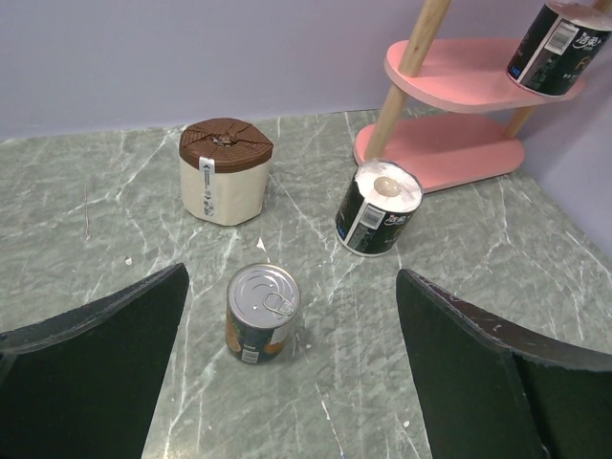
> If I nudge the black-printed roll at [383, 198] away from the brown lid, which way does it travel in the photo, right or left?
right
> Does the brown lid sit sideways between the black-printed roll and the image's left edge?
yes
